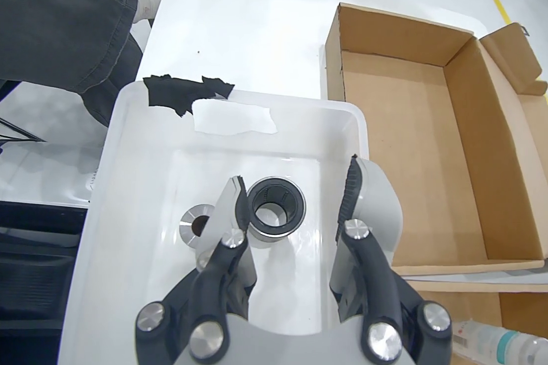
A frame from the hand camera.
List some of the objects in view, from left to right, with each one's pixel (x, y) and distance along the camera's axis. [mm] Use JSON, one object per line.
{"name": "silver metal disc", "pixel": [193, 221], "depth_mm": 201}
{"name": "black metal cylinder ring", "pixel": [281, 192], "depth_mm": 213}

